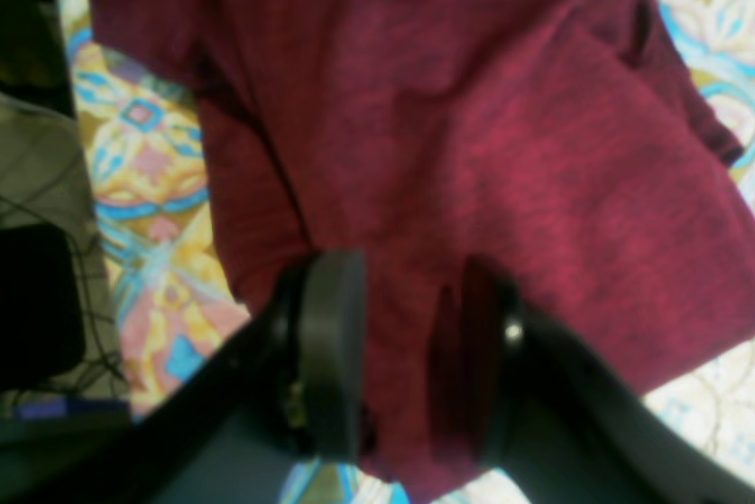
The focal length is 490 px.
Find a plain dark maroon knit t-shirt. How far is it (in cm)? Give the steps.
Position in the image: (441, 126)
Edge pixels: (225, 271), (666, 32)
Apparent size = √((666 - 225)² + (271 - 32)²) = 502 px
True size ≈ 19.8 cm
Distance from the camera = focal length × true size / apparent size = 490 × 19.8 / 502 = 19.3 cm
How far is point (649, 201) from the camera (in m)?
0.184
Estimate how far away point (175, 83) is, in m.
0.200
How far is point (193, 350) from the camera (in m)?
0.188
